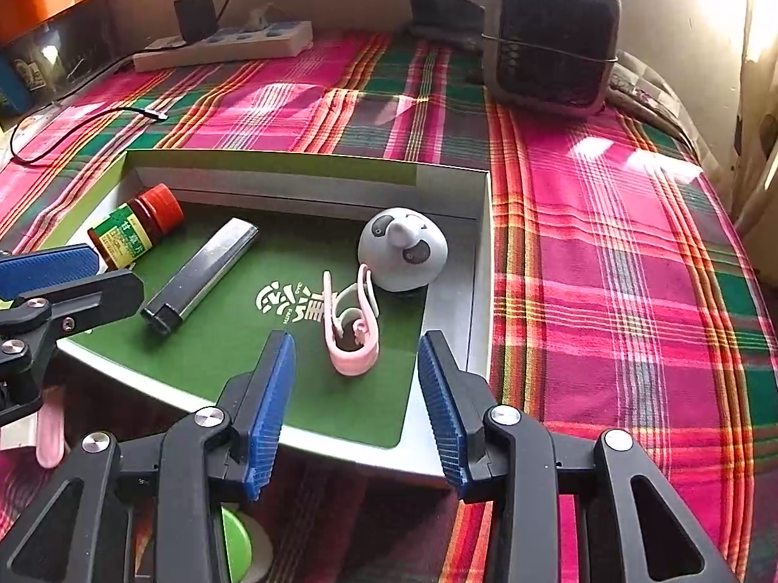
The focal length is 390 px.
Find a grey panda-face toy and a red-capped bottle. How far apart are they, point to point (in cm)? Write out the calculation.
Grey panda-face toy: pixel (404, 248), depth ≈ 17.9 cm
Red-capped bottle: pixel (136, 228), depth ≈ 19.7 cm
Gap across the image ≈ 14.7 cm
Depth gap = 19.7 − 17.9 = 1.8 cm
Distance = √(gap across the image² + depth gap²) = √(14.7² + 1.8²) = 14.8 cm
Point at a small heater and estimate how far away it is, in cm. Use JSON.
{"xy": [553, 39], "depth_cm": 25.3}
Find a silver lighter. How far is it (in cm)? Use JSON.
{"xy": [200, 282], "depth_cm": 18.6}
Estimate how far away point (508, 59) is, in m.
0.283
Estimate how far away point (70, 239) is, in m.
0.201
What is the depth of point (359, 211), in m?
0.221
